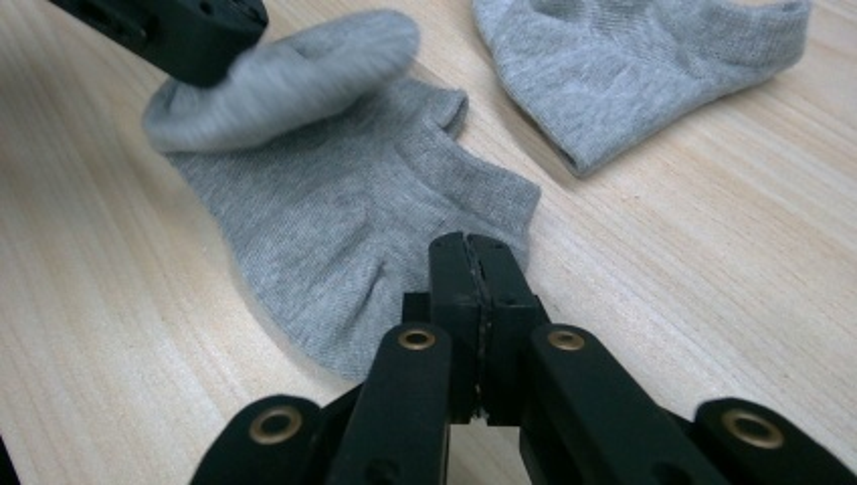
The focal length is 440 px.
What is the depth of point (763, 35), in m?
0.121
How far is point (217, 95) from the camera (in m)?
0.102
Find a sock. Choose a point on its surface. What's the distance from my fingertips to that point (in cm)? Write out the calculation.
Where the fingertips would meet: pixel (462, 267), depth ≈ 11.2 cm
Sock: pixel (332, 201), depth ≈ 10.9 cm
Forward = object depth - fingertip depth = 10.9 - 11.2 = -0.3 cm
Right of the fingertips ≈ -3.2 cm
Down from the fingertips ≈ -1.7 cm
Straight-line distance = √(forward² + right² + down²) = √((-0.3)² + (-3.2)² + (-1.7)²) = 3.6 cm
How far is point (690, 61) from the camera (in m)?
0.129
